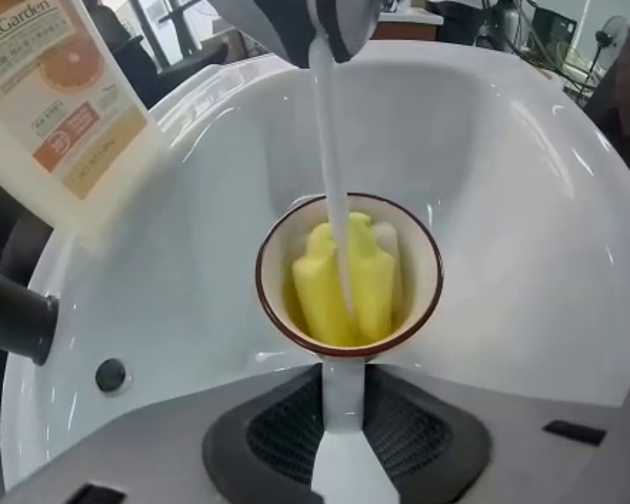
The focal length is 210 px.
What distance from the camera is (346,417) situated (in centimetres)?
8.6

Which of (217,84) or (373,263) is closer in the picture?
(373,263)

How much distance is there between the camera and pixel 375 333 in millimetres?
91

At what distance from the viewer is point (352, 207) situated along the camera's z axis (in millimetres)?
100

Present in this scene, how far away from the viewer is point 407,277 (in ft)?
0.309

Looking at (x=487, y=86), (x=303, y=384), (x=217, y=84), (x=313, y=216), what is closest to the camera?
(x=303, y=384)

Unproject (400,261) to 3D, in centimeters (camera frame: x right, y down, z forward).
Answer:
(4.0, 0.5, 9.6)

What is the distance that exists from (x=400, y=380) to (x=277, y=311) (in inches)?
2.34

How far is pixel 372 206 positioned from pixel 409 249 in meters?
0.027

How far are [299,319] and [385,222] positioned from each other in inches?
2.39

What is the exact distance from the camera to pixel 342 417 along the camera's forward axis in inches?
3.39

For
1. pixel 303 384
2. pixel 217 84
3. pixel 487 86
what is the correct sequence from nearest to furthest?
1. pixel 303 384
2. pixel 487 86
3. pixel 217 84

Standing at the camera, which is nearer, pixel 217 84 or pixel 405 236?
pixel 405 236

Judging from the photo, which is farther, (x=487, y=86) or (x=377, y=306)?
(x=487, y=86)

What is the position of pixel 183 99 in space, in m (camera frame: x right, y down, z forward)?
(-0.163, -0.184, 0.214)

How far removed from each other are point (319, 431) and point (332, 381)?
0.106ft

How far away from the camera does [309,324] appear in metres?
0.095

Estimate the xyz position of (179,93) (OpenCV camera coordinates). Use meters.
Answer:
(-0.178, -0.201, 0.221)

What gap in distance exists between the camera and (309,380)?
82 mm

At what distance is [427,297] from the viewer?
85 millimetres

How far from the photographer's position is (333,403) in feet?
0.282

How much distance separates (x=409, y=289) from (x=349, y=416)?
67 millimetres

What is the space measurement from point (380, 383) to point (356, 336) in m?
0.024
